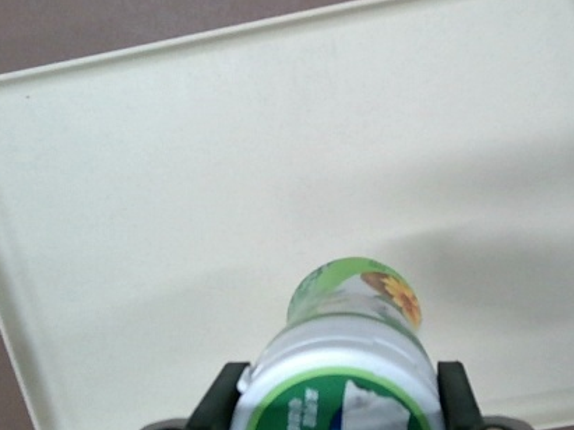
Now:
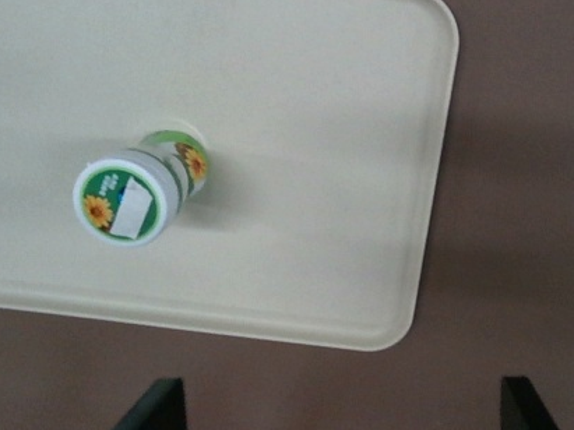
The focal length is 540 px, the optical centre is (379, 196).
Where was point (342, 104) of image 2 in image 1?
[488, 128]
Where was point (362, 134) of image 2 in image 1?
[521, 156]
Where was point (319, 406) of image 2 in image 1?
out of view
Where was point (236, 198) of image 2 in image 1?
hidden
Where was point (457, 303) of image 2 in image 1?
out of view
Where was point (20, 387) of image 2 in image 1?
out of view
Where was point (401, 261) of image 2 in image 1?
out of view
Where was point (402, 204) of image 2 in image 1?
out of view
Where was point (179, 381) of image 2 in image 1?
on the gripper
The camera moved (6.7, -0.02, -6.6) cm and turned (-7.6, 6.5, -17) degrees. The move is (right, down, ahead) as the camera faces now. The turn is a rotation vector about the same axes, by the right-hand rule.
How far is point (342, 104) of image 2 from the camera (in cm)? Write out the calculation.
Same point in image 1: (488, 128)
Lens distortion: small
Corrected for the turn = (488, 128) rotated by (7.6, -6.5, 17) degrees = (454, 83)
Disparity in x = 454 - 342 = 112 px
Pixels from centre = 454 - 379 = 75 px
Depth = (focal length × move right - pixels from centre × move ahead) / disparity = (540 × 6.7 - 75 × (-6.6)) / 112 = (3618 - (-495)) / 112 = 4113 / 112 = 36.7 cm
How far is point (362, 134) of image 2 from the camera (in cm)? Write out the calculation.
Same point in image 1: (521, 156)
Lens distortion: small
Corrected for the turn = (521, 156) rotated by (7.6, -6.5, 17) degrees = (475, 120)
Disparity in x = 475 - 362 = 113 px
Pixels from centre = 475 - 379 = 96 px
Depth = (focal length × move right - pixels from centre × move ahead) / disparity = (540 × 6.7 - 96 × (-6.6)) / 113 = (3618 - (-633.6)) / 113 = 4251.6 / 113 = 37.6 cm
